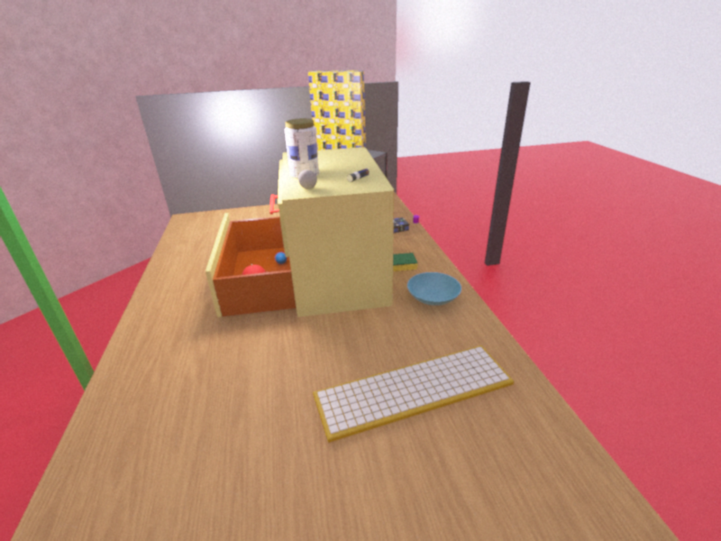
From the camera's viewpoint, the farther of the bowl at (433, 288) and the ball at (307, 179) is the bowl.
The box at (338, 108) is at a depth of 1531 millimeters.
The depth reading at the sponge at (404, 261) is 1348 millimeters.
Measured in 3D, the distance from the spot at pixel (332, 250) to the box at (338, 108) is 731 millimeters.
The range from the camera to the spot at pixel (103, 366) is 1004 millimeters.
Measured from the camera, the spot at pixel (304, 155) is 1064 millimeters away.
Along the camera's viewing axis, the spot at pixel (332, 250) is 1062 millimeters out.
